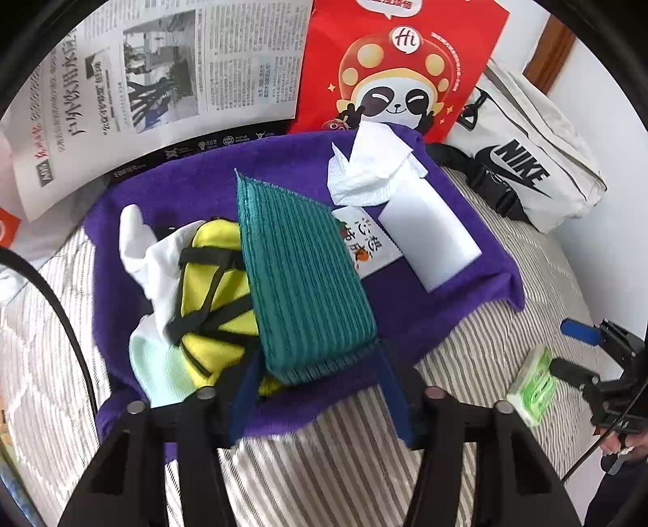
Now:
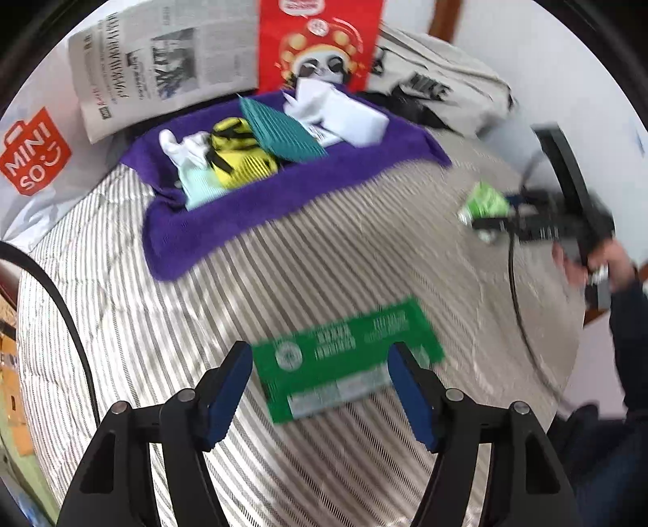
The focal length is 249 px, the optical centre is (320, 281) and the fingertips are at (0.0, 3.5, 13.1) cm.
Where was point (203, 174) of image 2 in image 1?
[167, 362]
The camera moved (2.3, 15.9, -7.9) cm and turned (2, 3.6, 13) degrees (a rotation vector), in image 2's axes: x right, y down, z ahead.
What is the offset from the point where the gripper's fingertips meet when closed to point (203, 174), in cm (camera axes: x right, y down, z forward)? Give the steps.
Match in image 1: (167, 362)
Lens distortion: too large to triangulate
Depth ≈ 18.5 cm
Right of the camera ≈ -10.1 cm
Down from the camera ≈ -9.3 cm
Offset = (right, down, depth) - fingertips = (-10.1, -9.3, 18.5) - (0.0, 3.5, 13.1) = (-10.1, -12.8, 5.4) cm
Between the fingers? no
